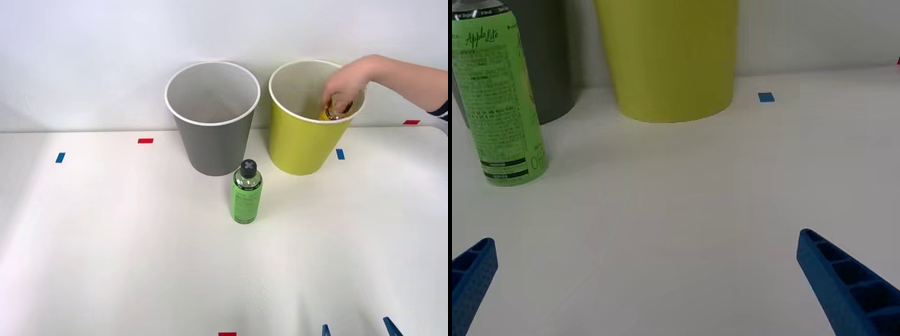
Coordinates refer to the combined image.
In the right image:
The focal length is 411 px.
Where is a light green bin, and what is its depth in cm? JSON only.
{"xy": [668, 17], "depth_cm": 45.0}
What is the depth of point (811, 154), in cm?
39.9
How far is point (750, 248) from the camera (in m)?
0.286
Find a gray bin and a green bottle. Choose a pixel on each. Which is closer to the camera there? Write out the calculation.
Gray bin: at (550, 17), depth: about 51.3 cm
Green bottle: at (495, 87), depth: about 35.9 cm
Depths: 35.9 < 51.3
Closer: green bottle
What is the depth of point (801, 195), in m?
0.339
